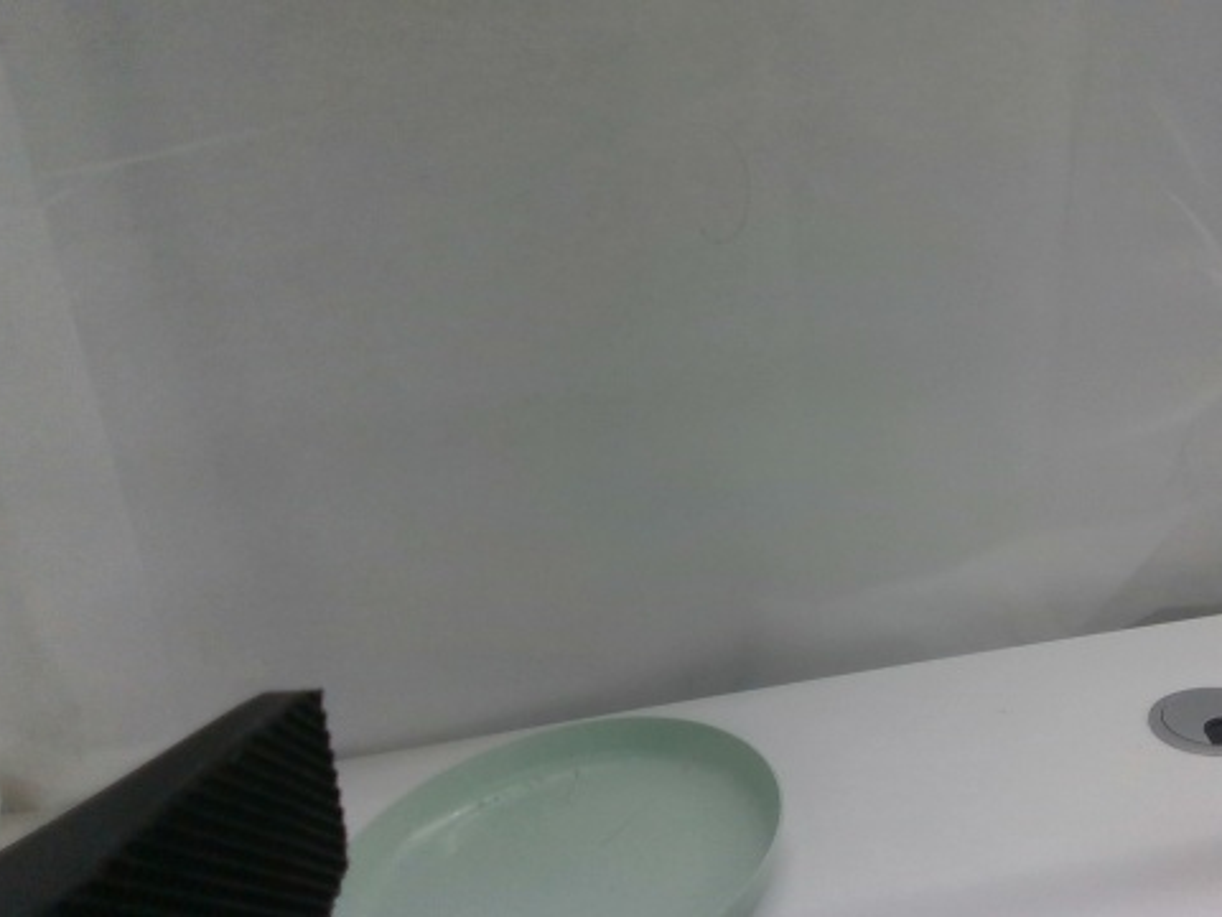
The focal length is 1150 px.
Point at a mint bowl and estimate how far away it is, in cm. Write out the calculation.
Pixel: (571, 821)
Endpoints: (378, 816), (780, 816)
Apparent size = 780 - 378 = 402 px
True size ~ 18.1 cm
Distance = focal length * true size / apparent size = 1150 * 18.1 / 402 = 51.8 cm
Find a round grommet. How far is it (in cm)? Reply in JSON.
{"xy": [1218, 719], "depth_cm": 51.3}
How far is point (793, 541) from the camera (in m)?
0.617
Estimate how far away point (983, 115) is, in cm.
56.7
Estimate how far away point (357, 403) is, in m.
0.571
